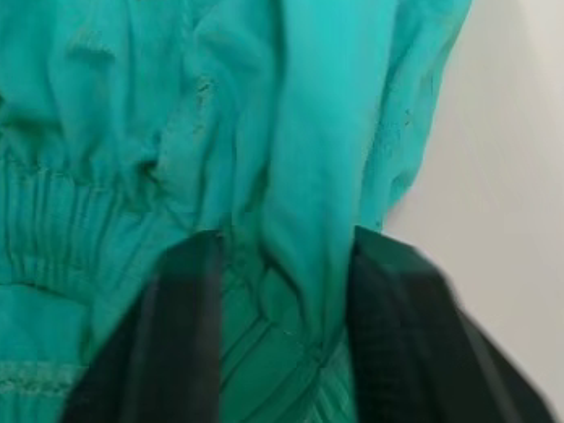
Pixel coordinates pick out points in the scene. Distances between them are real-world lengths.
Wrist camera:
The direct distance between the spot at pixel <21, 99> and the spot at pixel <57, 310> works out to 0.038 m.
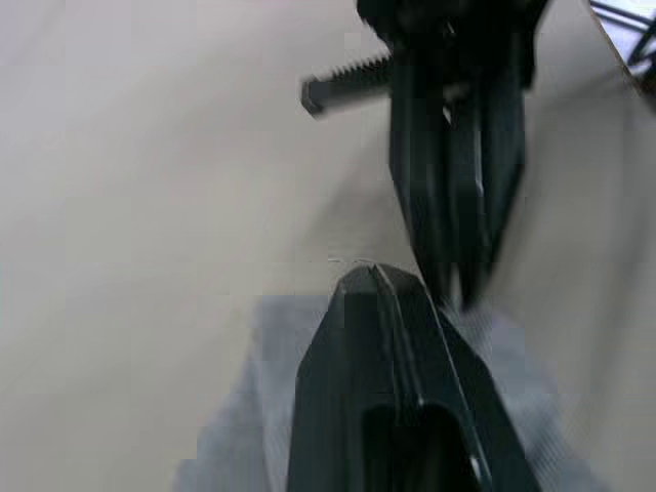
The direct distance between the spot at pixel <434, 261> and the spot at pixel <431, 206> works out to 0.014 m.
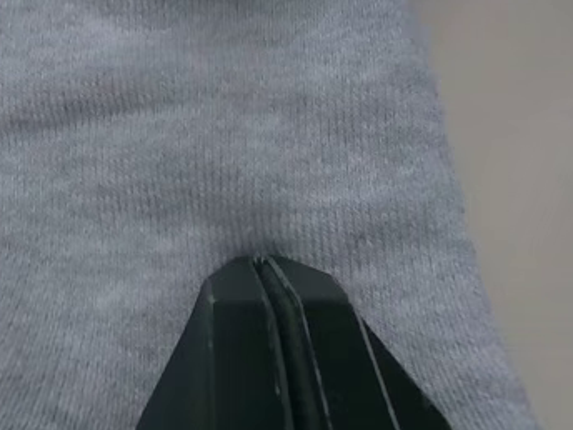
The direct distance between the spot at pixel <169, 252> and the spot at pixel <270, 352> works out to 0.032 m.
